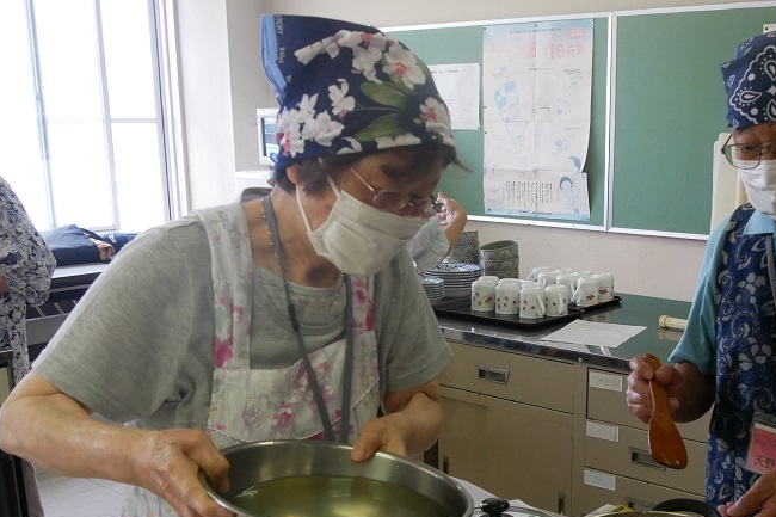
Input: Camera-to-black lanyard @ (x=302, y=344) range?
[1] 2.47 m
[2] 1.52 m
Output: 2
